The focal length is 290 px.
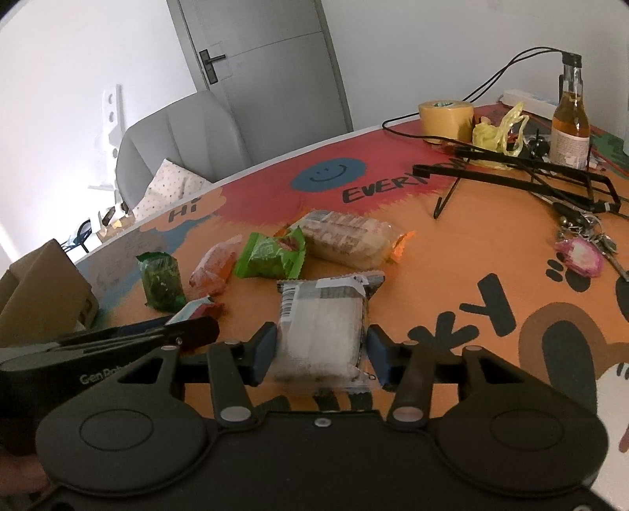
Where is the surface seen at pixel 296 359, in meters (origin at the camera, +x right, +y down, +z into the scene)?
(-0.011, 0.042, 0.119)

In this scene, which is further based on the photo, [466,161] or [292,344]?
[466,161]

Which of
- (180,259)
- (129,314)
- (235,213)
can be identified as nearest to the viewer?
(129,314)

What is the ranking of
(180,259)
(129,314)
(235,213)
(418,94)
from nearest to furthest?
1. (129,314)
2. (180,259)
3. (235,213)
4. (418,94)

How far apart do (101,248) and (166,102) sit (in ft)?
4.856

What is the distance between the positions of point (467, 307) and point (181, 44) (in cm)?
192.0

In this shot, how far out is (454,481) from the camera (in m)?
0.036

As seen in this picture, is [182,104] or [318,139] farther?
[318,139]

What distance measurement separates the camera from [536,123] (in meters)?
0.377

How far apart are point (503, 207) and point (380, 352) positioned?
0.681 ft

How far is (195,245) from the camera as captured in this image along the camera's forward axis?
31.3 cm

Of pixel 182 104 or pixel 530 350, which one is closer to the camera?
pixel 530 350

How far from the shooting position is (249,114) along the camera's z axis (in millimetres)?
1639

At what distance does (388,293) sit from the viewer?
0.638 ft

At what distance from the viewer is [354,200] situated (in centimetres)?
29.5

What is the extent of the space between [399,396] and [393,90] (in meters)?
1.397

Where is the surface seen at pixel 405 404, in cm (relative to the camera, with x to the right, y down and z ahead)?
(1.9, 3.3, 6.0)

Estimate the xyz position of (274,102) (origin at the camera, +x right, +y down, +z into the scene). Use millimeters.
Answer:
(-303, -987, 1639)

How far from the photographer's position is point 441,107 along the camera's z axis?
0.327 m

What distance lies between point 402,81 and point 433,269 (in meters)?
1.175

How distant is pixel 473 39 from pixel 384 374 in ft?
3.007

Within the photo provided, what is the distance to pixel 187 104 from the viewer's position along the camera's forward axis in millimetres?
850

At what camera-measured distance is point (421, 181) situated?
0.295 meters
